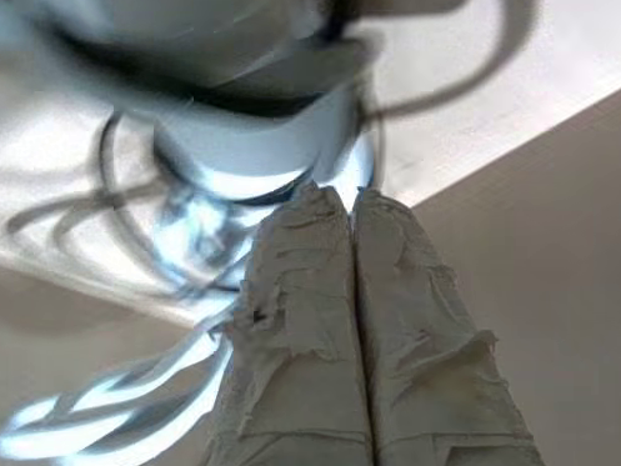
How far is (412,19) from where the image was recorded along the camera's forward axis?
7.05 inches

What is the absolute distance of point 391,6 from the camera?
175 mm

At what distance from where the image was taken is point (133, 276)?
260 mm

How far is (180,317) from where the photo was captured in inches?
10.81

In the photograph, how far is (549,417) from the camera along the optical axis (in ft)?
0.656

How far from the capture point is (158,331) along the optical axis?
26.9 centimetres

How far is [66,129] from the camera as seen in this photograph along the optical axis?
0.193m
